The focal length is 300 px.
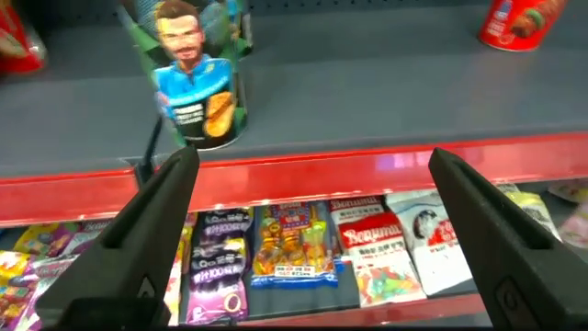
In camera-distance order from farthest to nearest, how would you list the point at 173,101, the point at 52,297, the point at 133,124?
the point at 133,124
the point at 173,101
the point at 52,297

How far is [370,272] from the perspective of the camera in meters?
0.575

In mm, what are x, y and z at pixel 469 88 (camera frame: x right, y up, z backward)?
(180, 83, -303)

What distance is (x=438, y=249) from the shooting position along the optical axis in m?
0.593

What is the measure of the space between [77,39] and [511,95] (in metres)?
0.517

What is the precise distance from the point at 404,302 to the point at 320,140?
454mm

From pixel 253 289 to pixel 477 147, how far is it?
18.14 inches

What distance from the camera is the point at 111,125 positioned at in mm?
275

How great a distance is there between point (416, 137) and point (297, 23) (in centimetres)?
27.0

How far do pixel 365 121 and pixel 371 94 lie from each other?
47 mm

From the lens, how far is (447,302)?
574 mm

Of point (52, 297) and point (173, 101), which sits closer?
point (52, 297)

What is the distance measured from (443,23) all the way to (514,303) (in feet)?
1.437

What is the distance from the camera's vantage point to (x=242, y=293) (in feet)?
1.834

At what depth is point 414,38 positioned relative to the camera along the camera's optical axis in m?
0.384

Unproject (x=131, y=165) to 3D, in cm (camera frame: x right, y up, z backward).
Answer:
(-13.1, 0.4, -24.7)

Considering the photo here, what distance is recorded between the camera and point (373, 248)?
58.9 centimetres

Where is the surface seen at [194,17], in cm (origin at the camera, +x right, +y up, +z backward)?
(-5.8, 9.0, -17.7)

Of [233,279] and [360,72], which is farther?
[233,279]

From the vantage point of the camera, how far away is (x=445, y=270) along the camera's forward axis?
0.581 meters

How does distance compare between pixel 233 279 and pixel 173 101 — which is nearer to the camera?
pixel 173 101

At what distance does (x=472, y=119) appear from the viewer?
266mm

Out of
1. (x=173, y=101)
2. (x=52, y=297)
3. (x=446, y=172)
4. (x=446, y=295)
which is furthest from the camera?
(x=446, y=295)
